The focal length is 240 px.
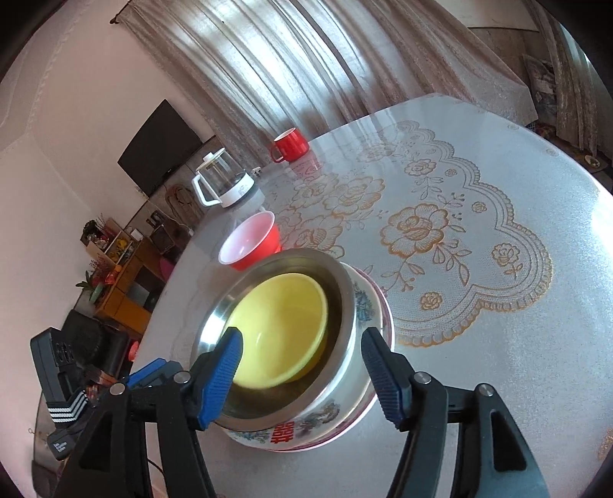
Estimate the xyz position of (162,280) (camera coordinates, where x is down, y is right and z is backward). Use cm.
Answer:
(17.2, -182.5, -273.5)

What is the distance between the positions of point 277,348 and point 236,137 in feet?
6.407

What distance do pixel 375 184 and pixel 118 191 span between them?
3.069 m

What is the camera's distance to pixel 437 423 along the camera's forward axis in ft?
0.164

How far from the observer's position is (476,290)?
17.0 centimetres

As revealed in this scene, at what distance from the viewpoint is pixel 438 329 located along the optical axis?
0.570 ft

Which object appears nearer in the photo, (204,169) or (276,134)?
(204,169)

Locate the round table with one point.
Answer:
(498, 345)

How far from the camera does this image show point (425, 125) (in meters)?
0.410

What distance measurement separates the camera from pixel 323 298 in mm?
189

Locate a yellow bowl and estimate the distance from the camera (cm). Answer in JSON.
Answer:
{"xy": [284, 330], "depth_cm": 23.6}

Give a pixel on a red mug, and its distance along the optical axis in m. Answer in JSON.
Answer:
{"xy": [291, 144], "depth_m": 0.642}

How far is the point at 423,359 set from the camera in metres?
0.166

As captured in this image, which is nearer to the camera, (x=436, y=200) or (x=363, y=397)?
(x=363, y=397)

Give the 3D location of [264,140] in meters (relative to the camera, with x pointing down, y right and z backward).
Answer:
(-1.046, -0.294, -1.724)

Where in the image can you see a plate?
(385, 333)

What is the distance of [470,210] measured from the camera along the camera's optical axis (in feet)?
0.735

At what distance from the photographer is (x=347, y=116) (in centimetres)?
150.5

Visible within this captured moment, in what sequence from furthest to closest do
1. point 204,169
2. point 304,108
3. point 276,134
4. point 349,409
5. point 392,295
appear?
1. point 276,134
2. point 304,108
3. point 204,169
4. point 392,295
5. point 349,409

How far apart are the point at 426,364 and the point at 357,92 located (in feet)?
5.955

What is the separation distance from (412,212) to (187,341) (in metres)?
0.412

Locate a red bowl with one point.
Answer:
[251,241]

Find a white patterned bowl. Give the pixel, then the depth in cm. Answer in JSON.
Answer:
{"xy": [307, 421], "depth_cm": 14.7}
